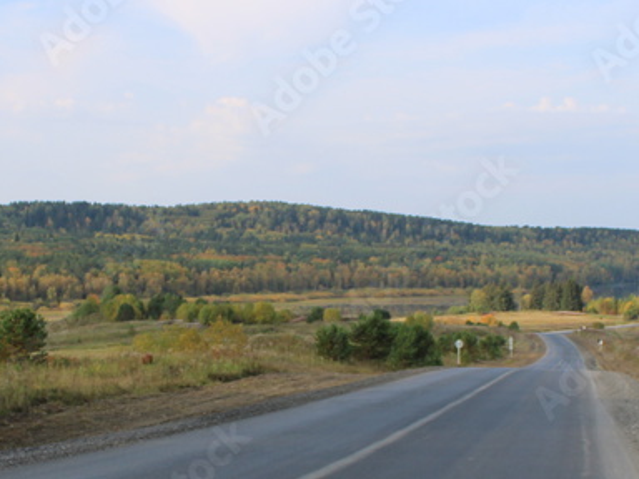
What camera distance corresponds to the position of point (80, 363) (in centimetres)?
3375

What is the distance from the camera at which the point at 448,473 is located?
479 inches

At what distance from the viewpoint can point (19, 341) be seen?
1558 inches

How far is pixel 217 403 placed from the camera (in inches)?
942

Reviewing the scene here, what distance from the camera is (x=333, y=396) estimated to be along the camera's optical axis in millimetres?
27298

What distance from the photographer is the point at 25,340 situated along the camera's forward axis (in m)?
39.8

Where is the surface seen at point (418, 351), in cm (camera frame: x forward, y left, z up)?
(6564, -660, -776)

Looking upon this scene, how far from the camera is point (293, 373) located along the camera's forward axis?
3869 cm

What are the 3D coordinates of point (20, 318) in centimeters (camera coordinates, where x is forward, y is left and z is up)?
(3991, 1285, -342)

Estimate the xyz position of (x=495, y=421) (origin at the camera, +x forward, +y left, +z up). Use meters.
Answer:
(20.15, -3.62, -3.84)

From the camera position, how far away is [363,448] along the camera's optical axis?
14441 mm

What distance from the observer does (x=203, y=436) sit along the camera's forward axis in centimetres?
1619
